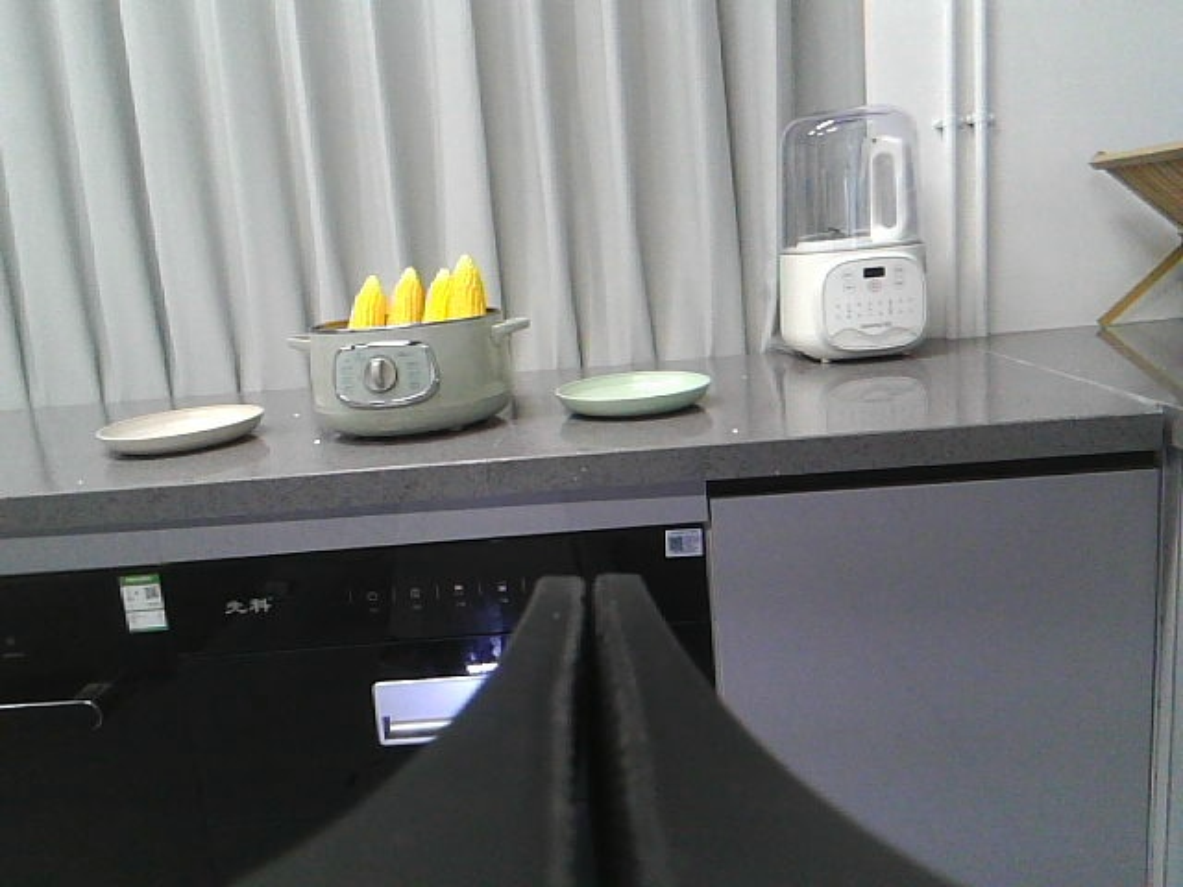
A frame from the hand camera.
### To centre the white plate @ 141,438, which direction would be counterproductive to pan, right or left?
right

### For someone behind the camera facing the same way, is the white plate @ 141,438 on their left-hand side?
yes

